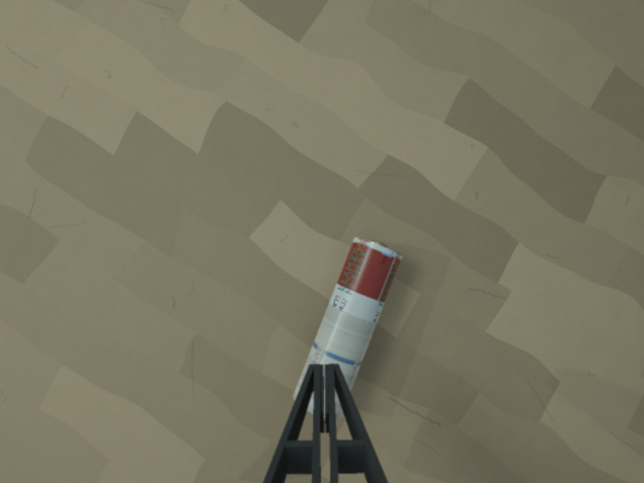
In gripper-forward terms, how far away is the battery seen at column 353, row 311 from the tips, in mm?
45 mm
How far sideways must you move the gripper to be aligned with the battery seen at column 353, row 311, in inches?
right 0.5 in
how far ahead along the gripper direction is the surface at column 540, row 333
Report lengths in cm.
5.9 cm
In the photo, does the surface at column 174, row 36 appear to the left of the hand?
yes
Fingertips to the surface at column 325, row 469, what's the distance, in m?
0.089 m
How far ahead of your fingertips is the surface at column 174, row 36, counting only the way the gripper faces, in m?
0.118 m
